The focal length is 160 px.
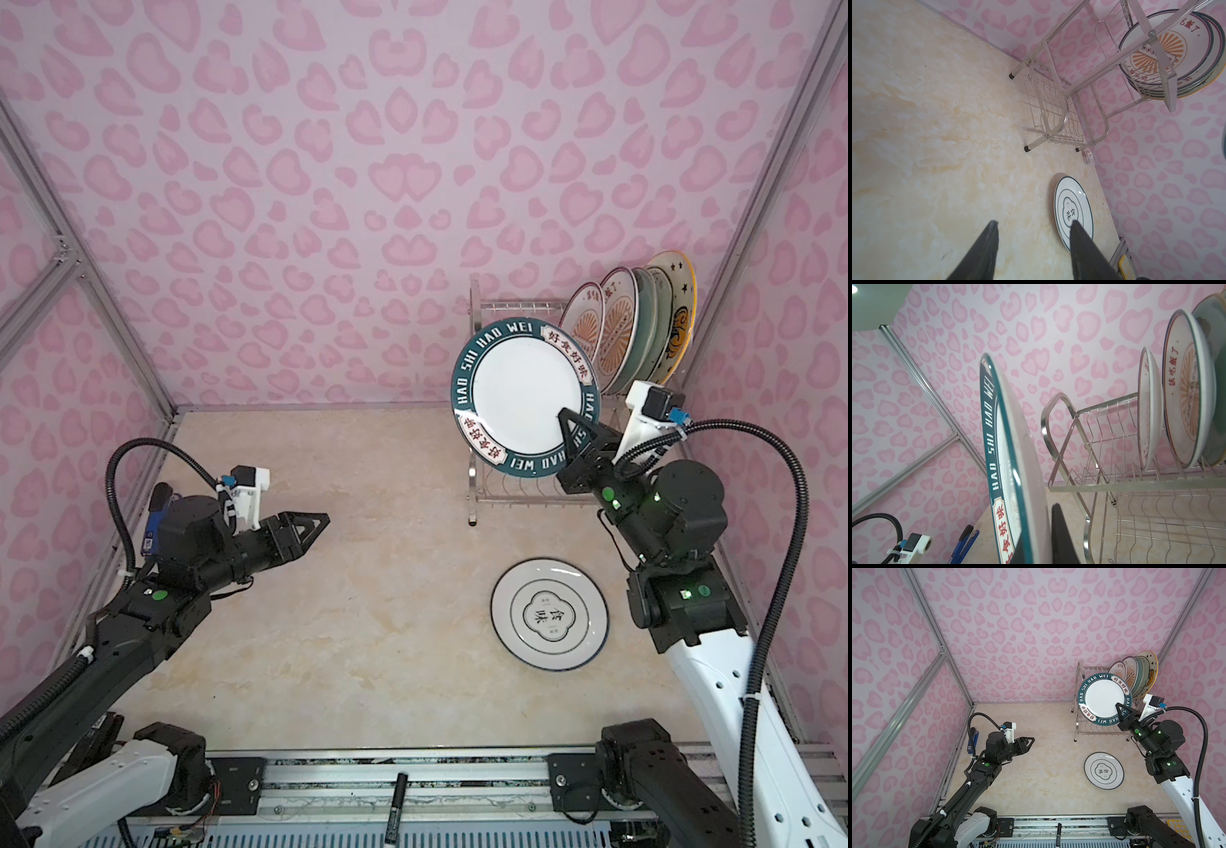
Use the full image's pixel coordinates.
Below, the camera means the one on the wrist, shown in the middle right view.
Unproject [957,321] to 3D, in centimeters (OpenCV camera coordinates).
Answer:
(-30.6, -36.4, 60.1)

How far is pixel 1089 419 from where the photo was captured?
22.20 inches

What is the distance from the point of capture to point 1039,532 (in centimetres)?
6.0

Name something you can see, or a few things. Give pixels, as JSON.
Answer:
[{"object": "dish rack", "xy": [1159, 483]}]

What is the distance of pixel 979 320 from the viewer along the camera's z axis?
567mm

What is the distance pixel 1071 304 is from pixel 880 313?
0.77 m

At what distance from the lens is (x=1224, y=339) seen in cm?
13.7

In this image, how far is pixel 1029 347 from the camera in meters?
0.54

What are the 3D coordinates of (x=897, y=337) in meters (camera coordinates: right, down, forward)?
(-0.660, -0.377, 0.752)

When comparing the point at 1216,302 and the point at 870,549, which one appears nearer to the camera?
the point at 1216,302

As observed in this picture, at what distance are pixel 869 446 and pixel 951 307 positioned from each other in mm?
593

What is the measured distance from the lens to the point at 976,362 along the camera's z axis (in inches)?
25.83

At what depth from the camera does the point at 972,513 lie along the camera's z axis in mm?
877

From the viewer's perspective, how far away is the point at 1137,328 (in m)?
0.39

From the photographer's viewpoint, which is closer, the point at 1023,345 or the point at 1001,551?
the point at 1001,551

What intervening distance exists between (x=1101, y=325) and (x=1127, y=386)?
178 mm

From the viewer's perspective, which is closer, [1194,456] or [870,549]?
[1194,456]

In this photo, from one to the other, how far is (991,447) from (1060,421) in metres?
0.46
